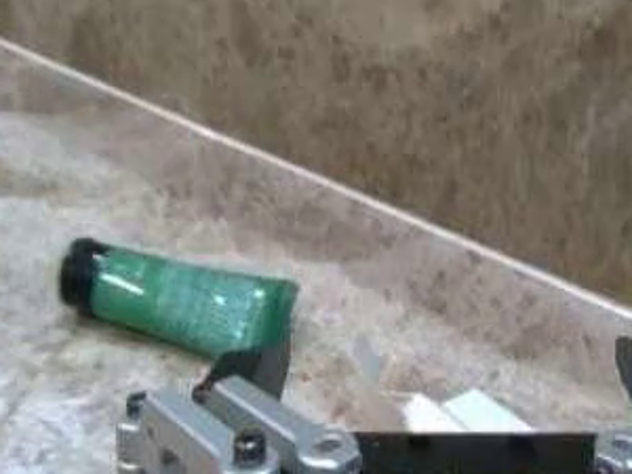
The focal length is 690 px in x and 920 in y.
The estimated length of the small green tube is 0.102m.
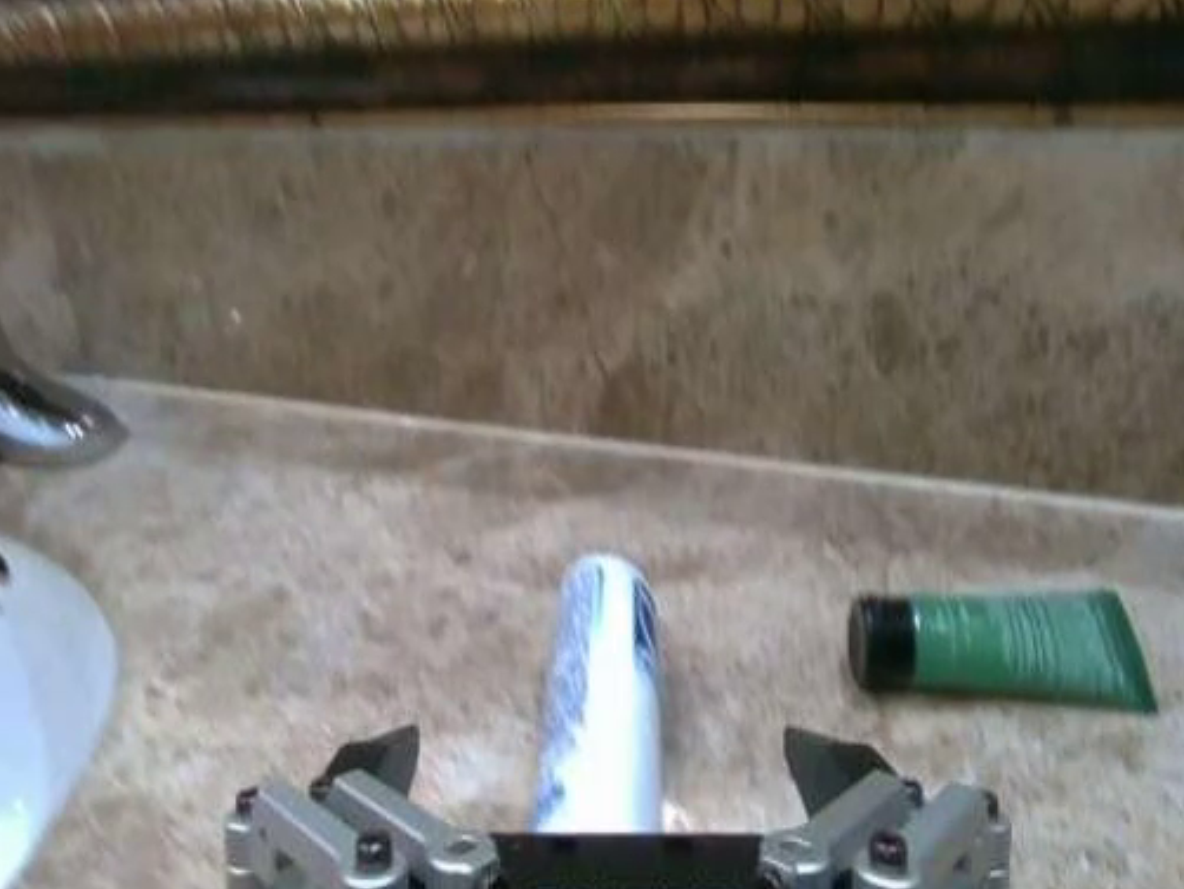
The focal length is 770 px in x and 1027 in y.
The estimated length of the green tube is 0.103m.
